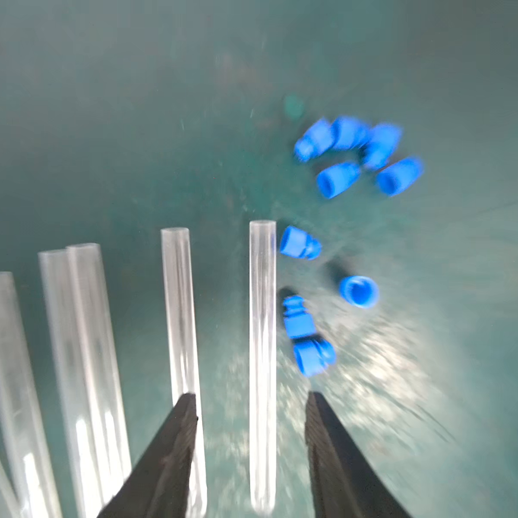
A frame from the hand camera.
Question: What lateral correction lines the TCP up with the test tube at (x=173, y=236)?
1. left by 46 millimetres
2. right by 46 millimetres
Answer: 1

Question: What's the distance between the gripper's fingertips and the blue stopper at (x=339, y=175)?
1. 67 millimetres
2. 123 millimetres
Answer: 2

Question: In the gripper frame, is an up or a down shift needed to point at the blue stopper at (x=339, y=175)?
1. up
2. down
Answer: 1

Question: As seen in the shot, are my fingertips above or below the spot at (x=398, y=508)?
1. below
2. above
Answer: 2

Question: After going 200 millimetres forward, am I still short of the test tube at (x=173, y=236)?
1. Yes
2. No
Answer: 2

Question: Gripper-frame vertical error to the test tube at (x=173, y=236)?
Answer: Up by 19 millimetres

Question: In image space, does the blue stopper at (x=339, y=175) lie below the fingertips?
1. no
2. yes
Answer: 1

